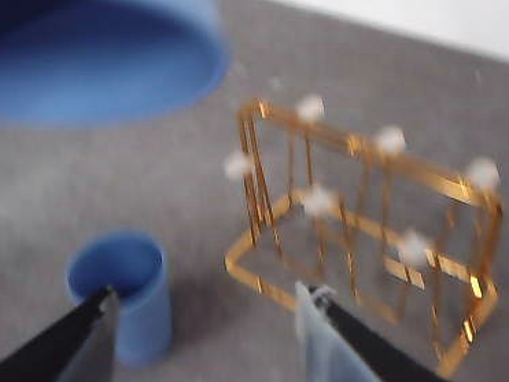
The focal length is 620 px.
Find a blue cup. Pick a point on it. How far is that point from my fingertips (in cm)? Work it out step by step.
Where the fingertips would meet: at (223, 332), depth ~ 12.3 cm
Blue cup: at (122, 260), depth ~ 54.3 cm
Ahead = object depth - fingertip depth = 54.3 - 12.3 = 42.0 cm
Right of the fingertips ~ -8.5 cm
Down from the fingertips ~ 3.8 cm
Total distance = sqrt(ahead**2 + right**2 + down**2) = sqrt(42.0**2 + (-8.5)**2 + 3.8**2) = 43.0 cm
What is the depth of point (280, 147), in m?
0.73
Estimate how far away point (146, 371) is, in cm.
54.4
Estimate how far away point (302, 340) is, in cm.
13.1
